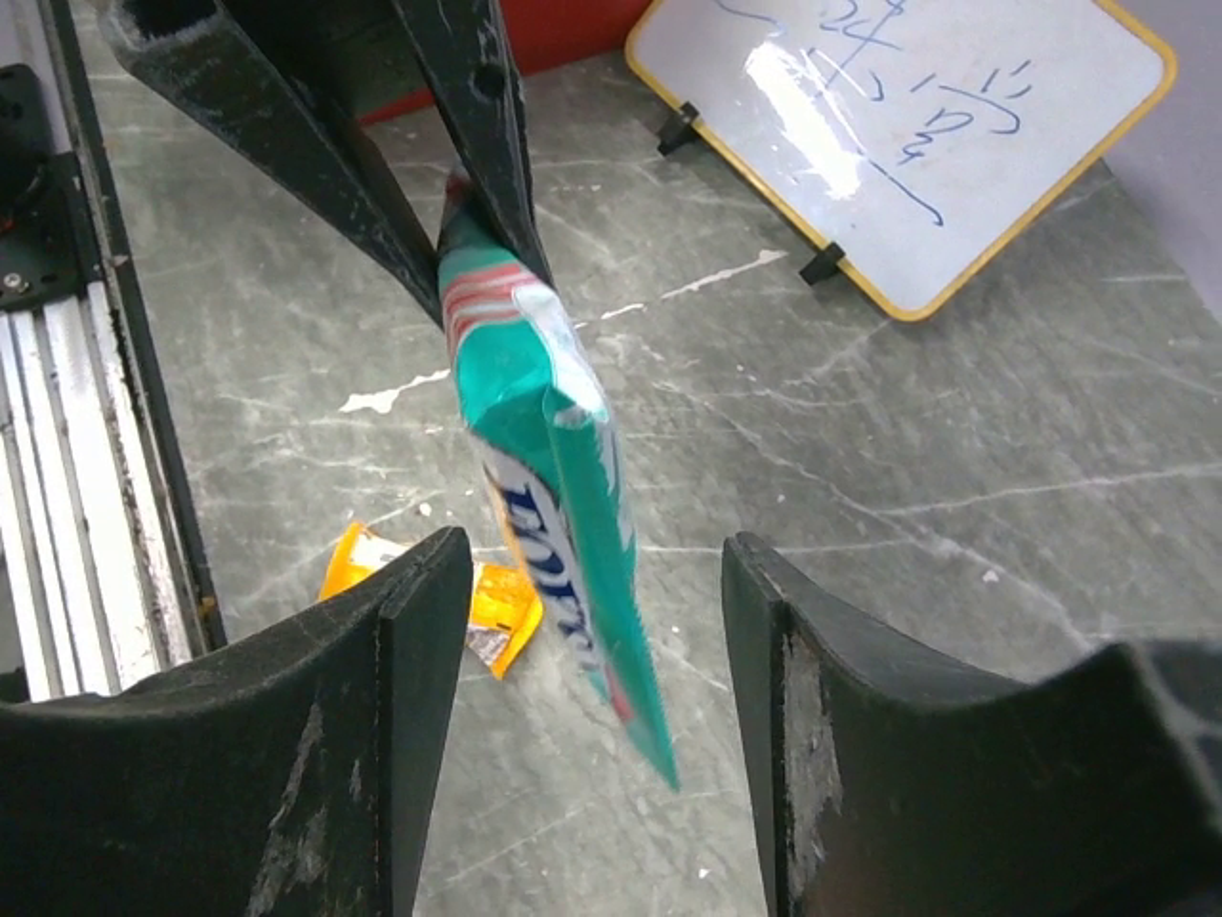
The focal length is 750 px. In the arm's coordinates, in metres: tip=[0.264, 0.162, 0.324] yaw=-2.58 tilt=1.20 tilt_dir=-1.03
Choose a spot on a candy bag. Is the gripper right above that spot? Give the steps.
Candy bag: at (554, 459)
Going straight down, the gripper lands at: (609, 545)
Error right in the image ≈ -0.011 m
Error up in the image ≈ 0.015 m
Image right, in the arm's axes = (cos(yaw), sin(yaw)) = (cos(-2.58), sin(-2.58)) = (-0.846, -0.533)
Image up, in the arm's axes = (-sin(yaw), cos(yaw)) = (0.533, -0.846)
Move = error right × image right + error up × image up = -0.011 × (-0.846, -0.533) + 0.015 × (0.533, -0.846) = (0.017, -0.007) m
Goal = tip + move = (0.264, 0.162) + (0.017, -0.007) = (0.281, 0.155) m
Distance to move = √(0.017² + (-0.007)²) = 0.018 m
Lined up (within 0.02 m)? 0.018 < 0.02, so yes
